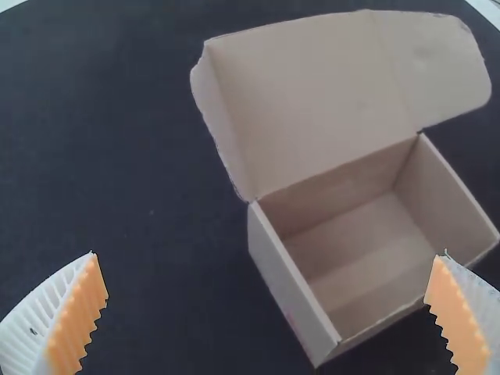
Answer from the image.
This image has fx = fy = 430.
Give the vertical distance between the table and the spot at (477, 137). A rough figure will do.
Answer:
0 mm
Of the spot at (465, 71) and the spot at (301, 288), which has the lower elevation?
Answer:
the spot at (301, 288)
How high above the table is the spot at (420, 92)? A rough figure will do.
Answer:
123 mm
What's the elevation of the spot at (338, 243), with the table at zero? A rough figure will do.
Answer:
0 mm
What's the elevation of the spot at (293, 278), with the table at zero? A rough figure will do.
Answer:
85 mm
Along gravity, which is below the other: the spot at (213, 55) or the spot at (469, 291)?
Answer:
the spot at (213, 55)
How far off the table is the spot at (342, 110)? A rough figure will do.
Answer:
115 mm
